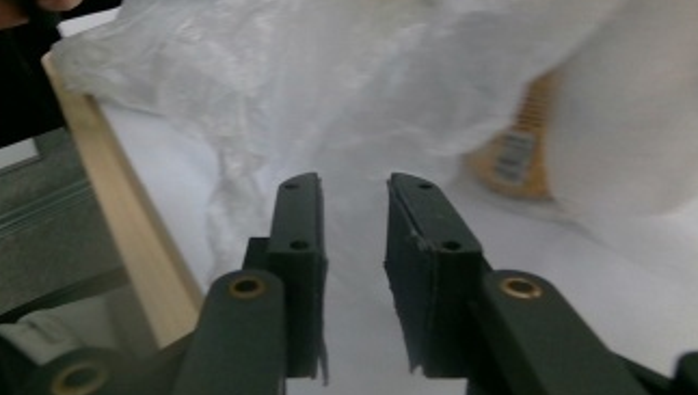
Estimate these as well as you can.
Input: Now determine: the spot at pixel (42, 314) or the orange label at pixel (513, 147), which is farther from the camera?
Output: My answer is the spot at pixel (42, 314).
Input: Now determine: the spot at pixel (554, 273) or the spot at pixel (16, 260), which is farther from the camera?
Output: My answer is the spot at pixel (16, 260).
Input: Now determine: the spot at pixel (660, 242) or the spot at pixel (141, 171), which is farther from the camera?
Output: My answer is the spot at pixel (141, 171).
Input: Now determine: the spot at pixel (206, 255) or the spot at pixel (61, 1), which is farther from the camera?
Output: My answer is the spot at pixel (61, 1).
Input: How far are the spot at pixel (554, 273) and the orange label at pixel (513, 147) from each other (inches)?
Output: Around 2.5 inches.
